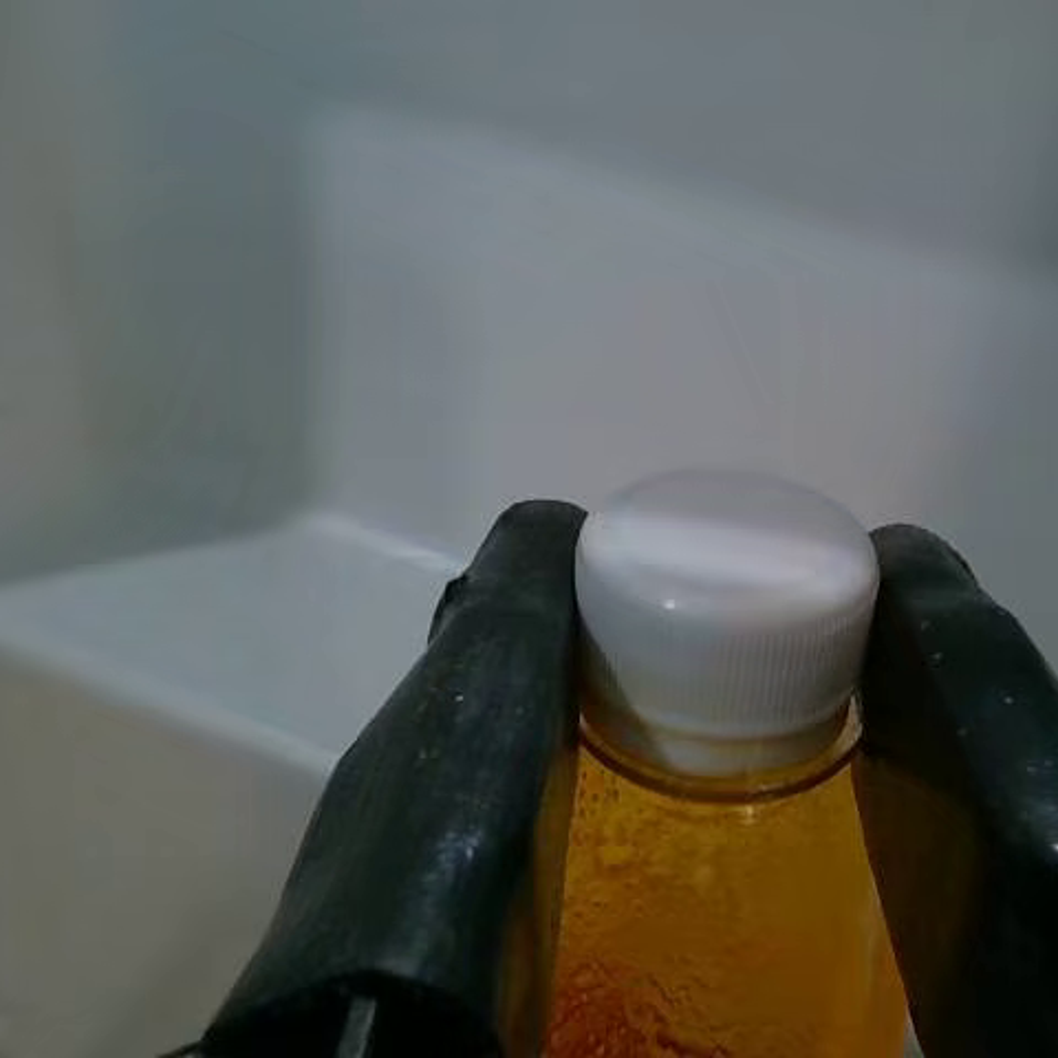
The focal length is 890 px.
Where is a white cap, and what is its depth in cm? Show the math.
Location: (724, 583)
Endpoints: (583, 622), (869, 622)
Size in the image = 869 − 583 = 286 px
Real size ≈ 2.5 cm
Distance = focal length × real size ÷ size in the image = 890 × 2.5 ÷ 286 = 7.8 cm
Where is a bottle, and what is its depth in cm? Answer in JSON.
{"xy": [724, 935], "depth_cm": 8.4}
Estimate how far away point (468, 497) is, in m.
0.187
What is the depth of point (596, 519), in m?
0.085
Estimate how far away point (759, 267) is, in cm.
15.0
